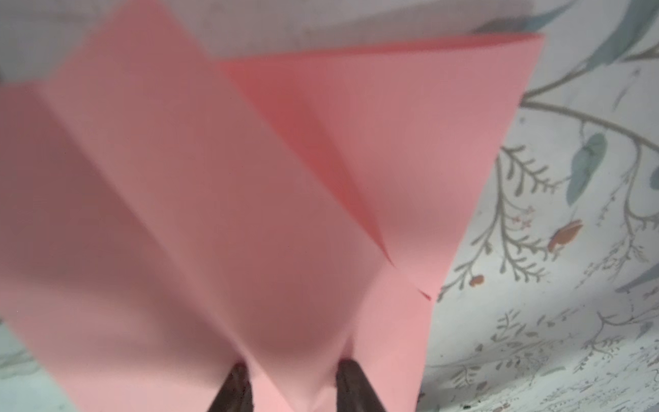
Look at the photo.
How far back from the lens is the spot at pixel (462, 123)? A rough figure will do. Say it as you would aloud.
Seven centimetres.
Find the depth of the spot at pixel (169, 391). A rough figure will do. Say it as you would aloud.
Nine centimetres.
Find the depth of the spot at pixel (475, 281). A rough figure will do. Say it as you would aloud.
Eleven centimetres.
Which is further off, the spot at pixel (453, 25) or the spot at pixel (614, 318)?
The spot at pixel (614, 318).
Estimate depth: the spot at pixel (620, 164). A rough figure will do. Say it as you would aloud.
Ten centimetres.
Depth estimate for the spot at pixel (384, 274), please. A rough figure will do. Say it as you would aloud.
Eight centimetres.
